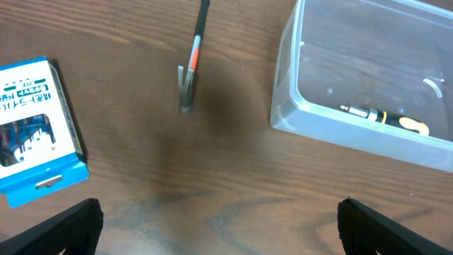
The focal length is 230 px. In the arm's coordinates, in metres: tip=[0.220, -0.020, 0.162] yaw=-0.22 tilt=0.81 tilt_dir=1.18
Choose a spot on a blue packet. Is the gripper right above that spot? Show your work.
Blue packet: at (35, 127)
Spot straight below the gripper: (198, 209)
Error right in the image ≈ -0.176 m
Error up in the image ≈ 0.077 m
Image right, in the arm's axes = (cos(yaw), sin(yaw)) = (cos(-0.22), sin(-0.22)) = (0.976, -0.218)
Image up, in the arm's axes = (-sin(yaw), cos(yaw)) = (0.218, 0.976)
Move = error right * image right + error up * image up = -0.176 * (0.976, -0.218) + 0.077 * (0.218, 0.976) = (-0.155, 0.114) m
New position = tip + move = (0.220, -0.020) + (-0.155, 0.114) = (0.065, 0.094) m
Distance to move = sqrt((-0.155)^2 + 0.114^2) = 0.192 m
Lined up (within 0.02 m)? 0.192 >= 0.02, so no
